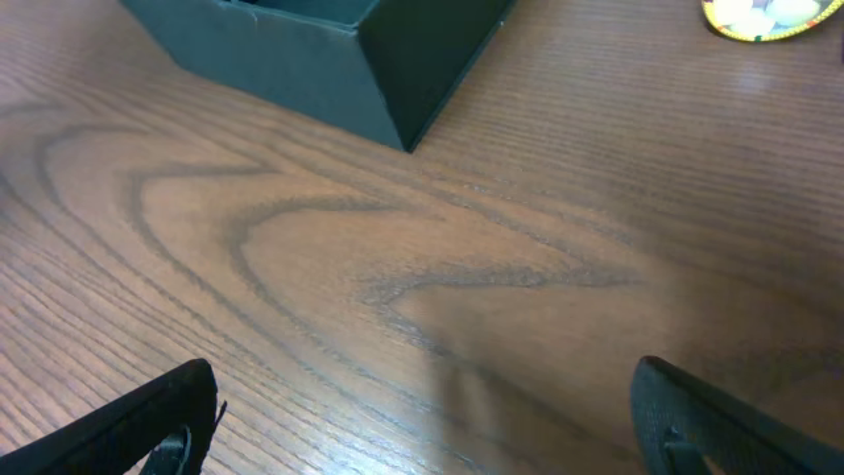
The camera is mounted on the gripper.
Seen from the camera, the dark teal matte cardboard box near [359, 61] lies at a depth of 181mm.
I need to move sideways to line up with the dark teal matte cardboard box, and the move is 26mm left.
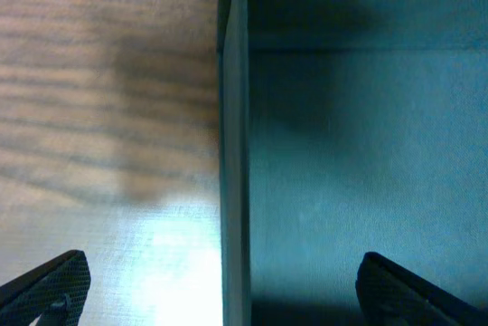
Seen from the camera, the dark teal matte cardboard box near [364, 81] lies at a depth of 147mm.
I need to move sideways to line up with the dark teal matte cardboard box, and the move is 73mm right.
